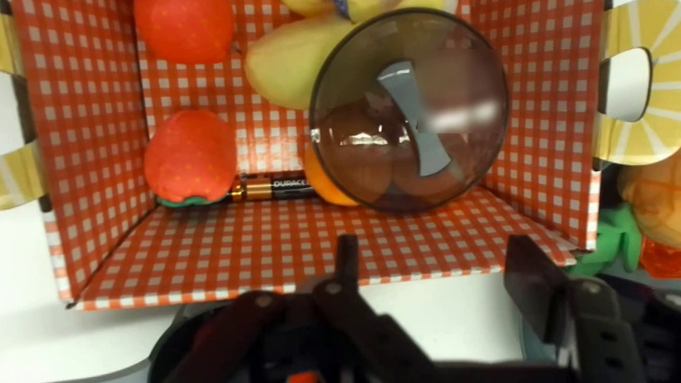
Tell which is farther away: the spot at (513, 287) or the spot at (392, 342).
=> the spot at (513, 287)
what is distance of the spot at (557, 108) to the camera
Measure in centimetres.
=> 24.6cm
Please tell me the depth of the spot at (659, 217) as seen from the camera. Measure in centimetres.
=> 28.5cm
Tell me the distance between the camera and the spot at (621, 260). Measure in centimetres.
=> 31.3cm
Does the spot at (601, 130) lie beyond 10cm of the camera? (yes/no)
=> yes
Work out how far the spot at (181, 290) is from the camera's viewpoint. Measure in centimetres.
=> 21.0cm
